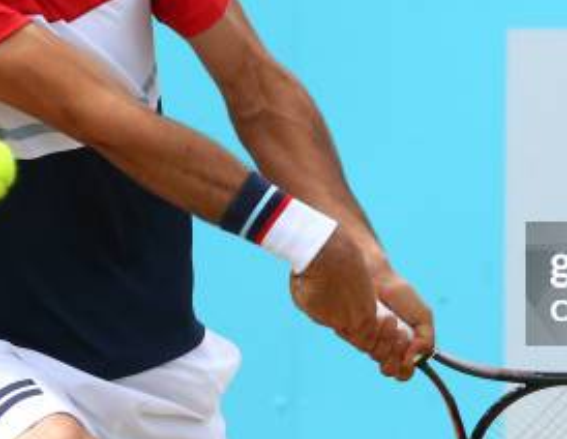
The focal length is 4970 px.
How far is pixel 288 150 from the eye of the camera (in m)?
9.43

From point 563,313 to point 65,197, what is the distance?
2.45m

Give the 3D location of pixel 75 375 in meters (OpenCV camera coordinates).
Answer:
(-0.38, 0.28, 9.00)

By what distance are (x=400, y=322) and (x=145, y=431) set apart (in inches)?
25.5

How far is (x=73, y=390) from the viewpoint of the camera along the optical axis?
897 cm

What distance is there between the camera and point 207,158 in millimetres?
8287

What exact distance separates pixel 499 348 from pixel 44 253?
8.20 ft

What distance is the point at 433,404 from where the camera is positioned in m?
11.4

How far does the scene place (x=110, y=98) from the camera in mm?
8281

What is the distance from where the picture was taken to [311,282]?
27.2 ft

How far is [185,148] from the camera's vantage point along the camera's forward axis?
8.26 metres

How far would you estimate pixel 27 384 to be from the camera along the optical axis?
8694 millimetres

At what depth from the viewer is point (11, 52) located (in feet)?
27.6

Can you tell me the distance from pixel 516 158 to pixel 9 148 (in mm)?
2632

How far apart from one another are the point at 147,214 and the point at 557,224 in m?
2.23

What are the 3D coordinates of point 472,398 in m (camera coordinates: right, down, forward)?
(0.43, 0.40, 11.22)

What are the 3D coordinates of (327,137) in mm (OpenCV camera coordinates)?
(85, -157, 9531)
